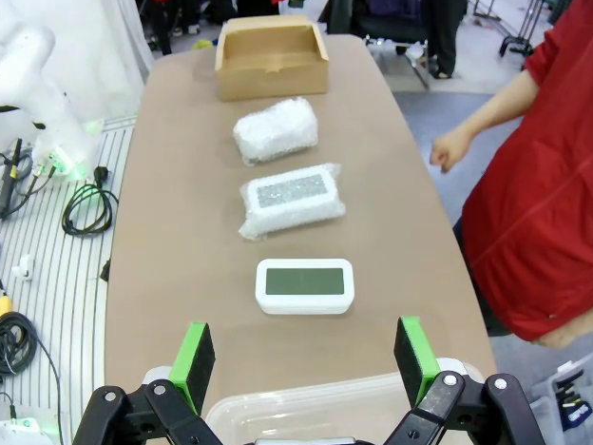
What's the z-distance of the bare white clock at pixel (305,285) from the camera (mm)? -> Around 471mm
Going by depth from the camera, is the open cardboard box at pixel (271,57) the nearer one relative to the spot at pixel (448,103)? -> Yes
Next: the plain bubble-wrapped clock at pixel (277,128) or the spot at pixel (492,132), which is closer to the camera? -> The plain bubble-wrapped clock at pixel (277,128)
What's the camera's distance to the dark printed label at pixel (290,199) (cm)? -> Around 53.6cm
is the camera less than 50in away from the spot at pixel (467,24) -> No
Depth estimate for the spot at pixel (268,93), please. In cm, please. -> Around 74.2cm
